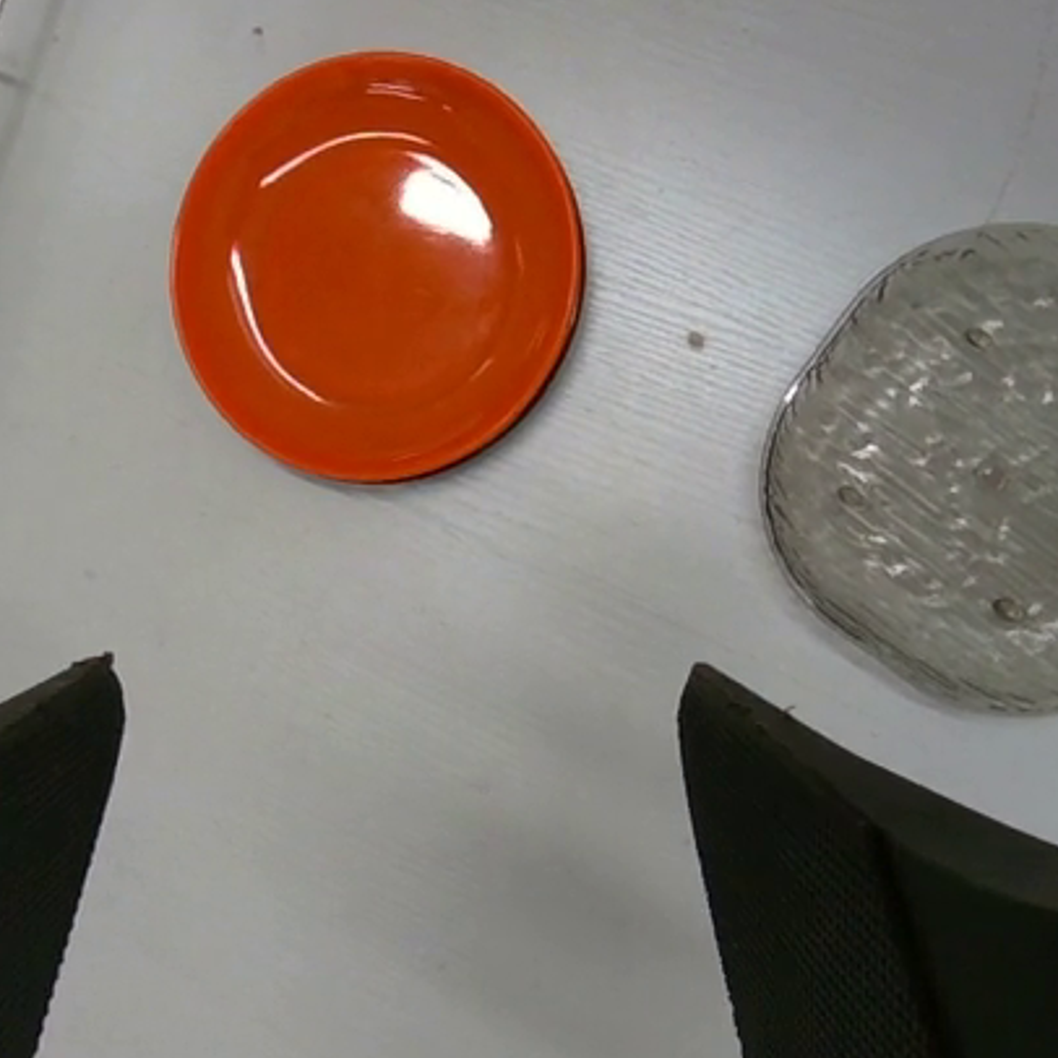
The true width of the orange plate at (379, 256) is 15.0 centimetres.
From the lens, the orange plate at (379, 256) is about 37.7 centimetres away.
